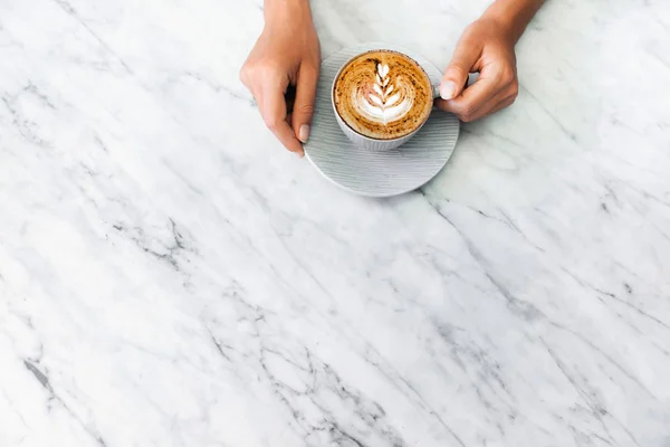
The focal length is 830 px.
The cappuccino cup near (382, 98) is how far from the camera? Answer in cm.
76 centimeters, roughly.
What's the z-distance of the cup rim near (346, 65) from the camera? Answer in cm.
I'd estimate 77 centimeters.
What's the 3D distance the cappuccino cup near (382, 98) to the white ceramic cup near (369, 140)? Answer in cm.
~4 centimeters
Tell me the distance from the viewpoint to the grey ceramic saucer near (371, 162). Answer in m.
About 0.79 meters.
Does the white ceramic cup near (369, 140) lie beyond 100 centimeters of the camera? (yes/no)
no
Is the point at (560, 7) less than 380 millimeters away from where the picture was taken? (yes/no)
no
